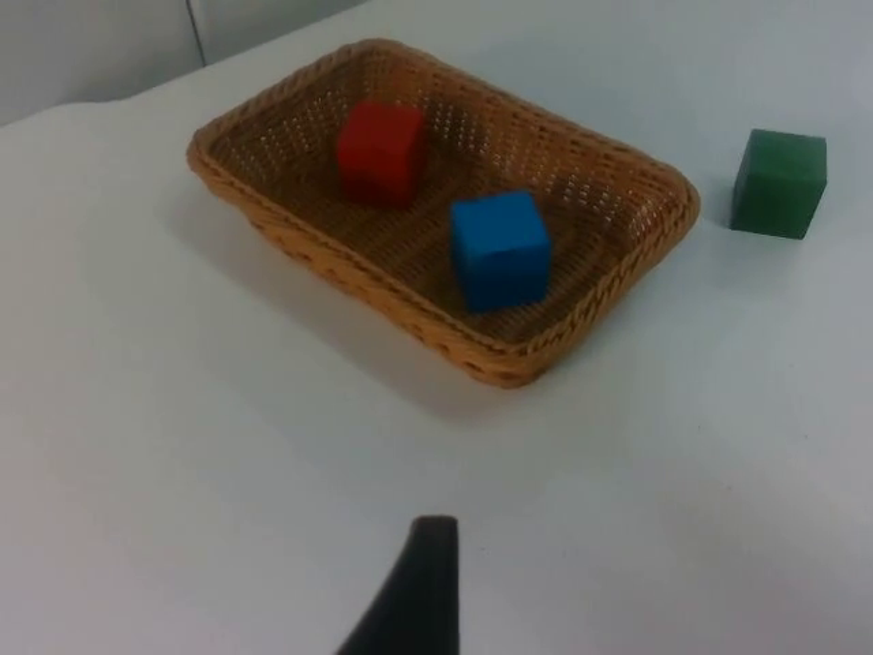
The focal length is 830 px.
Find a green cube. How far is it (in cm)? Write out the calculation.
Position in the image: (778, 182)
Opposite edges: (772, 234), (787, 133)
Size in the image = √((787 - 772)² + (234 - 133)²) = 102 px
True size ≈ 6.8 cm
Distance = focal length · true size / size in the image = 830 · 6.8 / 102 = 55.3 cm
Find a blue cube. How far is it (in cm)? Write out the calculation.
Position in the image: (501, 249)
Opposite edges: (492, 196), (512, 308)
Size in the image = √((512 - 492)² + (308 - 196)²) = 114 px
True size ≈ 7.0 cm
Distance = focal length · true size / size in the image = 830 · 7.0 / 114 = 51.0 cm
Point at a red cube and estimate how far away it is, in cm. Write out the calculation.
Position in the image: (379, 152)
Opposite edges: (374, 204), (386, 103)
Size in the image = √((386 - 374)² + (204 - 103)²) = 102 px
True size ≈ 6.9 cm
Distance = focal length · true size / size in the image = 830 · 6.9 / 102 = 56.1 cm
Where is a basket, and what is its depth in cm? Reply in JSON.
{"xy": [478, 358], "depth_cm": 44.0}
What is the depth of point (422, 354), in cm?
51.5
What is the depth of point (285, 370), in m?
0.509
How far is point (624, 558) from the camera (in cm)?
42.5
